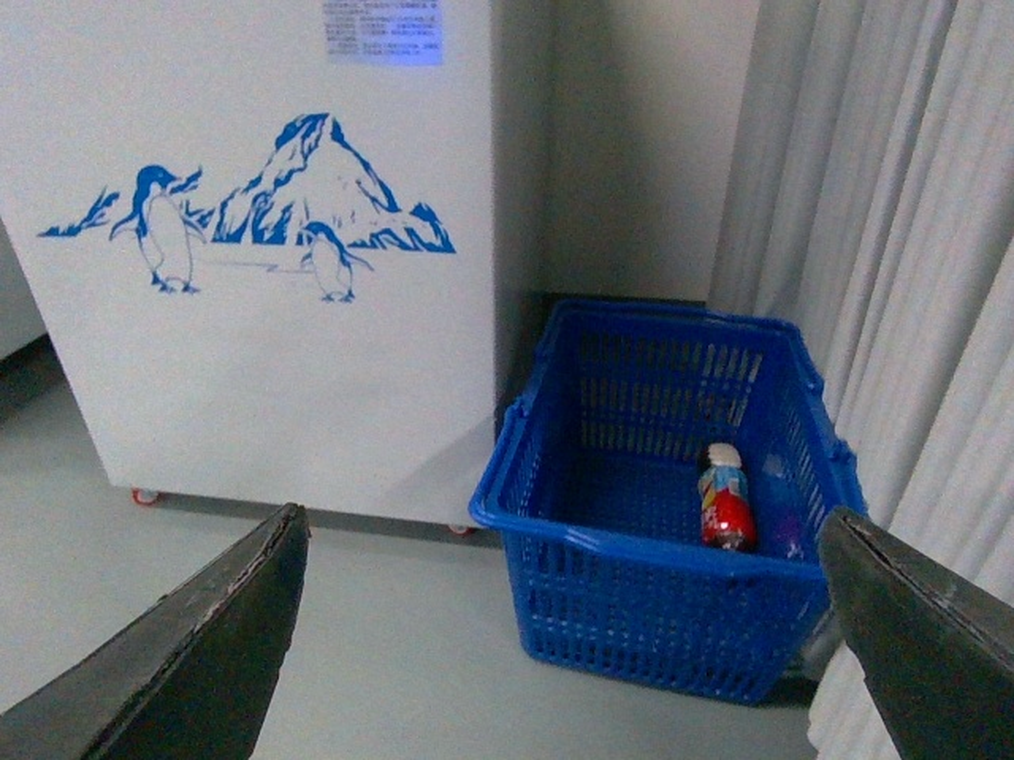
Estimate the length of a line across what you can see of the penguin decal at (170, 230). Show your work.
True size ≈ 9.0 cm
Edges: (118, 222), (202, 235)
Apparent size = √((202 − 118)² + (235 − 222)²) = 85 px
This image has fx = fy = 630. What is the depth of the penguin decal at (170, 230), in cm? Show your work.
Depth = focal length × true size ÷ apparent size = 630 × 9.0 ÷ 85 = 66.7 cm
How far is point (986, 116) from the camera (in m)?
0.41
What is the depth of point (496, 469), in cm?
62.0
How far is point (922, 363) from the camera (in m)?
0.47
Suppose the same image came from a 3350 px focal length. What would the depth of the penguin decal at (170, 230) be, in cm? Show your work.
Depth = focal length × true size ÷ apparent size = 3350 × 9.0 ÷ 85 = 354.7 cm
